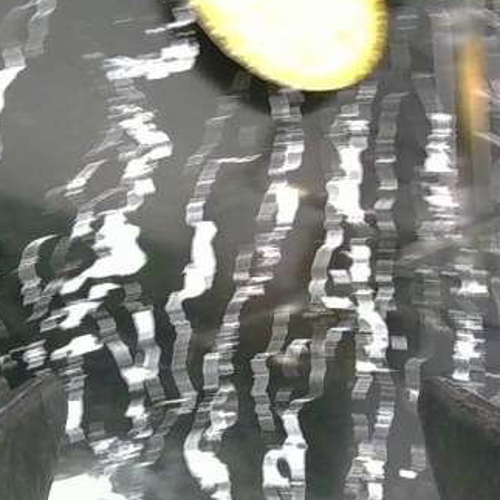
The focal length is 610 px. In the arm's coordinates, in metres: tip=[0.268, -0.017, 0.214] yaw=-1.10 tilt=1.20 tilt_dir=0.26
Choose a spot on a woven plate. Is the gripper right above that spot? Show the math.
Woven plate: pixel (291, 3)
Where the gripper would land: (59, 434)
Offset right in the picture ≈ 0.135 m
Offset up in the picture ≈ 0.330 m
Picture right, in the arm's axes = (cos(yaw), sin(yaw)) = (cos(-1.10), sin(-1.10)) = (0.454, -0.891)
Picture up, in the arm's axes = (-sin(yaw), cos(yaw)) = (0.891, 0.454)
Move = offset right × picture right + offset up × picture up = 0.135 × (0.454, -0.891) + 0.330 × (0.891, 0.454) = (0.355, 0.030) m
Target = tip + move = (0.268, -0.017) + (0.355, 0.030) = (0.623, 0.013) m
Distance to move = √(0.355² + 0.030²) = 0.356 m
Lined up (within 0.02 m)? 0.356 ≥ 0.02, so no
